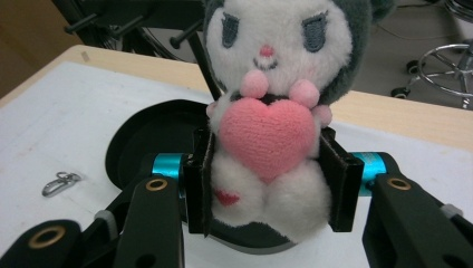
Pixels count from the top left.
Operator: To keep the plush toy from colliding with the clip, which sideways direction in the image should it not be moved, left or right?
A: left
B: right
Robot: A
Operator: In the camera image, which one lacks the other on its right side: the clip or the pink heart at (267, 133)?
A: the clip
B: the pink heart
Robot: B
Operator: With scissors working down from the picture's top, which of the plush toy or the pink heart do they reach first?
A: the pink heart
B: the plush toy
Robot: B
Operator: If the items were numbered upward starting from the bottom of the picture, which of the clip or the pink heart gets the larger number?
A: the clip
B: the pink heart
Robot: B
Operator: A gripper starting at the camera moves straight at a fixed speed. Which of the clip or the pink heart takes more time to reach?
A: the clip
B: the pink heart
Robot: A
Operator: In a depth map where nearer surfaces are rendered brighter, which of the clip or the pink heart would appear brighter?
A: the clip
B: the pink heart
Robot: B
